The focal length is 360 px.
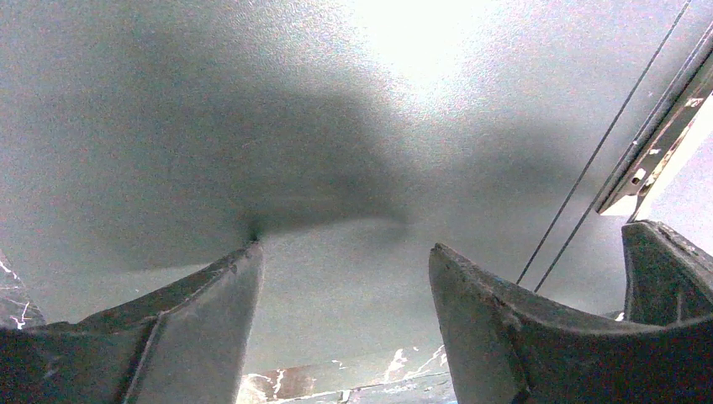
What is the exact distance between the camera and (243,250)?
130 millimetres

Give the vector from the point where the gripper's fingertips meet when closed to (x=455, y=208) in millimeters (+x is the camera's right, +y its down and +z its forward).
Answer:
(50, -16, 17)

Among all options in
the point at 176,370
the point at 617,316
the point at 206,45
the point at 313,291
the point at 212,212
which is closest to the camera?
the point at 176,370

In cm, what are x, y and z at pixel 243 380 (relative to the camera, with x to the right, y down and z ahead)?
(-6.3, 10.4, 21.4)

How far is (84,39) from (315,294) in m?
0.133

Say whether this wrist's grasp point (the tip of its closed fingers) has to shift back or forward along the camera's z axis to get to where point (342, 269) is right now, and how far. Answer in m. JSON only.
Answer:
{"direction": "forward", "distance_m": 0.023}

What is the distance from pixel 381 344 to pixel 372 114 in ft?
0.514

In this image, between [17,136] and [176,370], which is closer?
[176,370]

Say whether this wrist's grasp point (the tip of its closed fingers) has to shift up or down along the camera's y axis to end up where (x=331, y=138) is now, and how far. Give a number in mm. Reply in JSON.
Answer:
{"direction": "up", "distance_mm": 41}

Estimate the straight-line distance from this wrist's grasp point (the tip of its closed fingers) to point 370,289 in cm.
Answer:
4.9

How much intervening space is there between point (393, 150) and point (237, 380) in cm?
9.7

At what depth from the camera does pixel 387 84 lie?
4.73 inches

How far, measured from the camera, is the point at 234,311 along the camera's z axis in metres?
0.115

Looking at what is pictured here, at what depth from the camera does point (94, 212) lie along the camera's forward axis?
0.123 m

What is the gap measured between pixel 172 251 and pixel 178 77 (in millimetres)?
69

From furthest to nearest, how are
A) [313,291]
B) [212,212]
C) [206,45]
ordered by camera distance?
[313,291] > [212,212] > [206,45]

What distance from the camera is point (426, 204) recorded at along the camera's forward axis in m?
0.159

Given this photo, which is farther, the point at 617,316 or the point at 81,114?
the point at 617,316

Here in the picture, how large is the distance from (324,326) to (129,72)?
0.150 m

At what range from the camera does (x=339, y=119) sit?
0.124 metres

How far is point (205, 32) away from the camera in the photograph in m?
0.098

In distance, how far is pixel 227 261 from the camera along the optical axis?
0.119 metres

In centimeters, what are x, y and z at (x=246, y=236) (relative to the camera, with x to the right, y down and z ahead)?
(-4.1, 1.2, 14.6)

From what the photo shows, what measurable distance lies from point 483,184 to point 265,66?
0.105 metres

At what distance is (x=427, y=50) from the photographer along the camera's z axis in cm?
11.6

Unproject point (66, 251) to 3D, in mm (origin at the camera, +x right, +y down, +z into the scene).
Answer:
(-102, 16, 130)

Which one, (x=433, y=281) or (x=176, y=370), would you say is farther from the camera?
(x=433, y=281)
